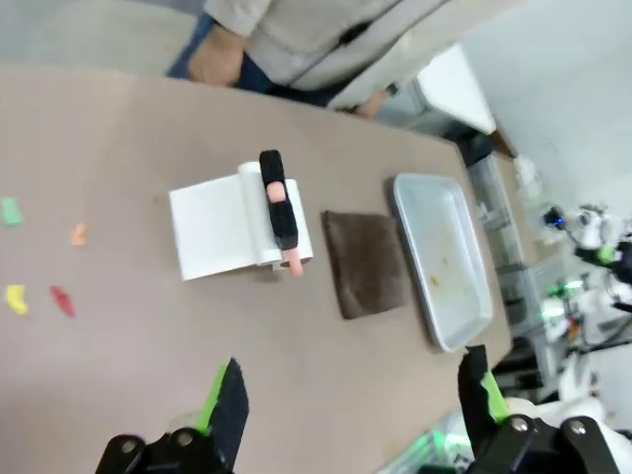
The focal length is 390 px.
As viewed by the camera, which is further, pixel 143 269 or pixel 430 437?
pixel 430 437

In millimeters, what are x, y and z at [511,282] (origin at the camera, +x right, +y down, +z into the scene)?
(1220, 282, 2235)

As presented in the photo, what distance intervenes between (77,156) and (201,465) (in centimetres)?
38.5

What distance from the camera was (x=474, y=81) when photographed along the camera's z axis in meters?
1.517

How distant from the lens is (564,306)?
5.764 ft

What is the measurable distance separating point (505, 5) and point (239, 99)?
45.4cm

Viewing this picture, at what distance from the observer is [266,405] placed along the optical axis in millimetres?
435

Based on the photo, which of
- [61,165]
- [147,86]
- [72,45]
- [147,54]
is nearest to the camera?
[61,165]

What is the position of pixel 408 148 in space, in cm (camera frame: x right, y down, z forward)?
(20.9, -20.0, 85.3)

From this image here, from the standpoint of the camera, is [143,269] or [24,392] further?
[143,269]

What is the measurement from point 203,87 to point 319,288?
1.064 feet

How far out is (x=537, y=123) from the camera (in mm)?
3231

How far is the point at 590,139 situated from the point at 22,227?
152.24 inches

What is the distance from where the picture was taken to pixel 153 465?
0.079 meters

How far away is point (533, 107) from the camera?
3.239 metres

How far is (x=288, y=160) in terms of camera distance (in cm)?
57.6

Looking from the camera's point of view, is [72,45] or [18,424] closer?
[18,424]

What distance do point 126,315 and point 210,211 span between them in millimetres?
143

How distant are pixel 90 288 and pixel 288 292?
25.2 cm

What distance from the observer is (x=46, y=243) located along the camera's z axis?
1.038 feet

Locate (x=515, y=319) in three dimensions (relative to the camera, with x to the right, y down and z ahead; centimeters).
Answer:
(114.2, 46.9, 201.4)

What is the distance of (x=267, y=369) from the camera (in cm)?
45.1

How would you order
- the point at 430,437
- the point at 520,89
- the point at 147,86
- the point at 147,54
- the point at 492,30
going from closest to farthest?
the point at 147,86 → the point at 430,437 → the point at 147,54 → the point at 492,30 → the point at 520,89
